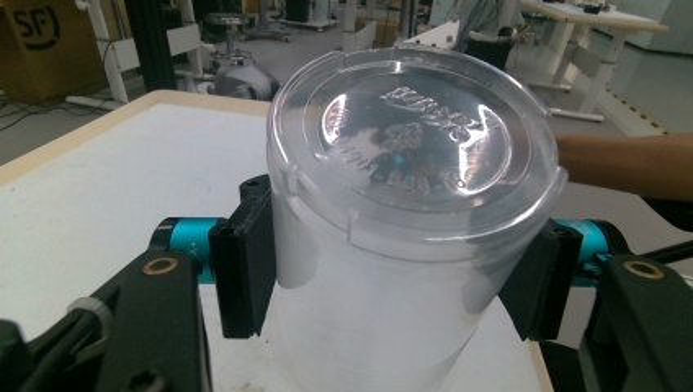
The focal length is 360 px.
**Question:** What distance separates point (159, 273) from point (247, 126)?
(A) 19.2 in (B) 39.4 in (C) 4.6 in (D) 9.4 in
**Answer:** (A)

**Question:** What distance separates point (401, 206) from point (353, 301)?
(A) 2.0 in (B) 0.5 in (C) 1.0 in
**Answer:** (C)

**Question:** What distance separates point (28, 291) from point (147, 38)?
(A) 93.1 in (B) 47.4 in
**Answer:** (B)

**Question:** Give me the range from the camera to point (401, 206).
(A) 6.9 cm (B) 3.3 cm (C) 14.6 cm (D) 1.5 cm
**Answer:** (A)

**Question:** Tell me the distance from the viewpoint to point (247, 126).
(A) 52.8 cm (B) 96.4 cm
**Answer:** (A)

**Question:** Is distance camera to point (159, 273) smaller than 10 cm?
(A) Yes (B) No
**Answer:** (A)

